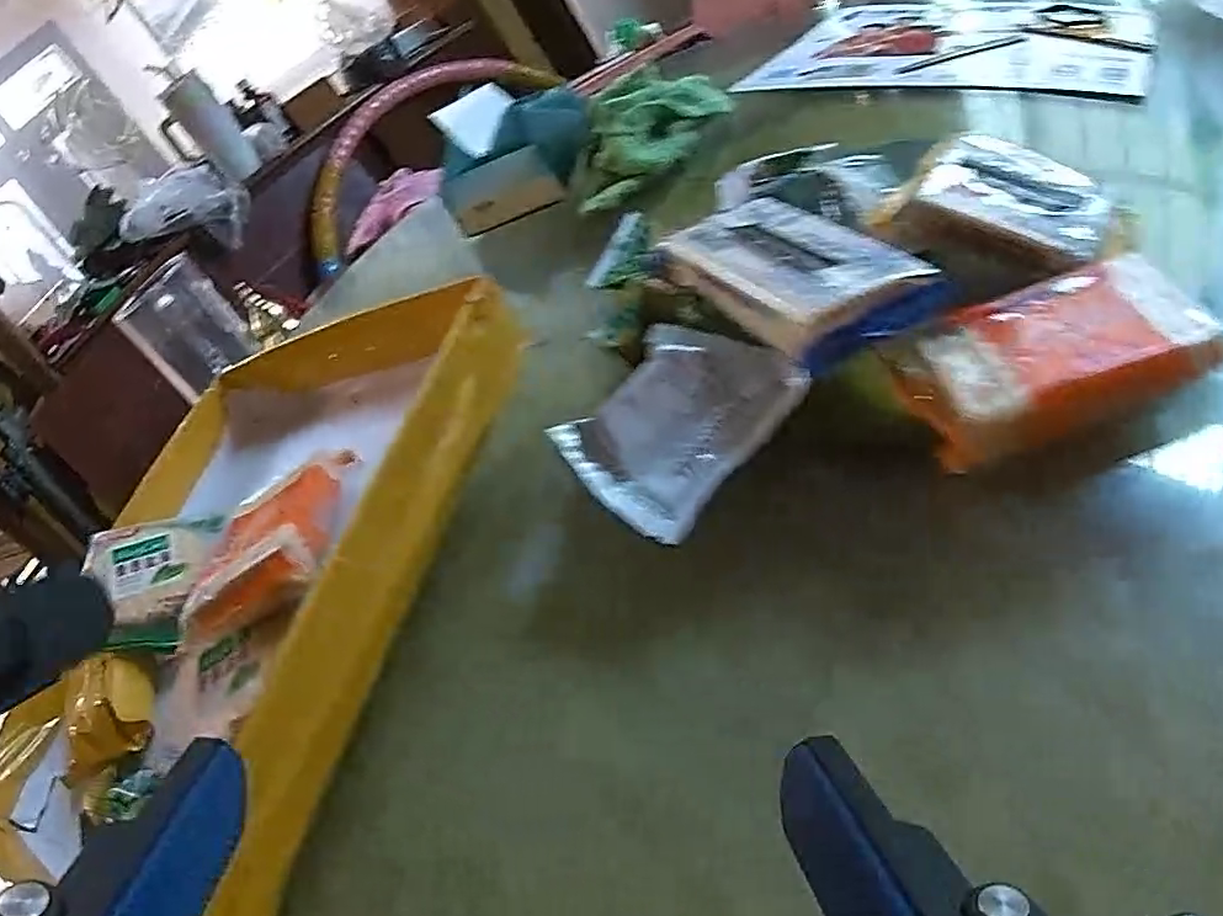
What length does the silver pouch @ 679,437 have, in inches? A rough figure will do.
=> 3
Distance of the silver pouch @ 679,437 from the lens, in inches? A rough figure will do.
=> 10
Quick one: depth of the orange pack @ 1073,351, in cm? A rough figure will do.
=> 17
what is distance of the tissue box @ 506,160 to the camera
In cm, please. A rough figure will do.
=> 46
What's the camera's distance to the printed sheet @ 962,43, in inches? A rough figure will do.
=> 15
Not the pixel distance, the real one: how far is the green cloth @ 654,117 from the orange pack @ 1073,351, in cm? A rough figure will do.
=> 35
